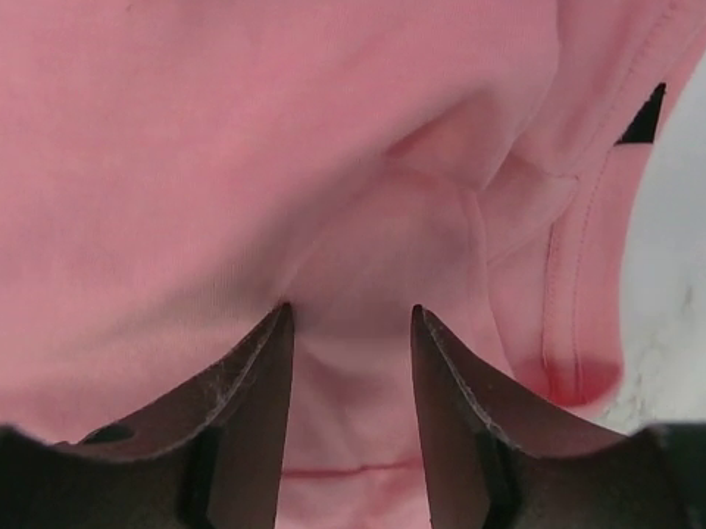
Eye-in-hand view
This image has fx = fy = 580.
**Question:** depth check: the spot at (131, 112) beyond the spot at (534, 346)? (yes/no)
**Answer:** no

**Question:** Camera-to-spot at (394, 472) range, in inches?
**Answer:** 7 in

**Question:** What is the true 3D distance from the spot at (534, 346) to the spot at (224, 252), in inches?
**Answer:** 4 in

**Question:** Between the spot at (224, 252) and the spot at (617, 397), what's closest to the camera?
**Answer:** the spot at (224, 252)

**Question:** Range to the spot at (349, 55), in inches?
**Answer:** 5 in

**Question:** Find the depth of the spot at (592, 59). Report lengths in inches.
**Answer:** 5 in

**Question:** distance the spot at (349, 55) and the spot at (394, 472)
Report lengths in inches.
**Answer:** 5 in

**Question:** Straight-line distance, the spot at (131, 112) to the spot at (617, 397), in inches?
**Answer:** 7 in

